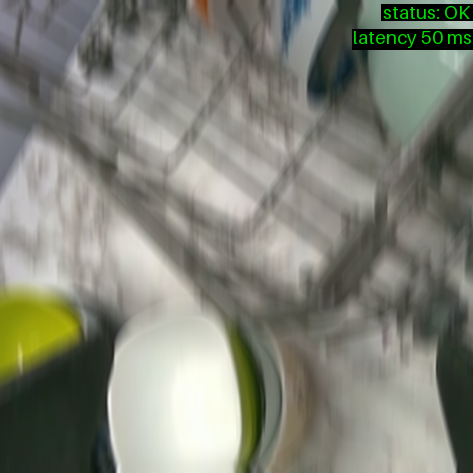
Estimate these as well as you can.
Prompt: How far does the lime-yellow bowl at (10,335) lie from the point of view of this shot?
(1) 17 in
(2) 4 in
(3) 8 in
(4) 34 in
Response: 1

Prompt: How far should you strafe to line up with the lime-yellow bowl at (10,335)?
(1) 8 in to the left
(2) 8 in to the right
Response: 1

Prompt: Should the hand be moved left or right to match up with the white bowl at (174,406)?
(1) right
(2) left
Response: 2

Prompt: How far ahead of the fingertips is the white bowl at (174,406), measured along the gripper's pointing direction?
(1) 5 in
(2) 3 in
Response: 2

